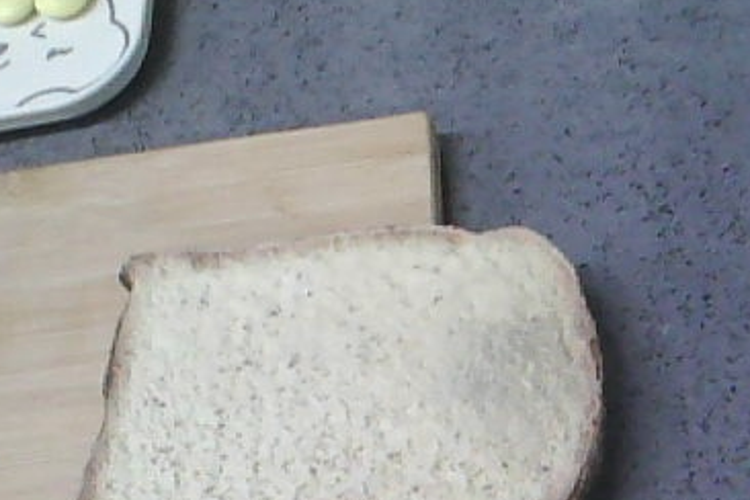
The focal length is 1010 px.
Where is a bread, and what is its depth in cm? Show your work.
Pixel: (371, 402)
Edges: (96, 448), (599, 394)
Apparent span = sqrt((599 - 96)^2 + (448 - 394)^2) = 506 px
True span ≈ 13.6 cm
Depth = focal length * true span / apparent span = 1010 * 13.6 / 506 = 27.1 cm
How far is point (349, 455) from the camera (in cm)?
26.1
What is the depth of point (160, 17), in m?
0.43
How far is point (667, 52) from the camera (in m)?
0.37
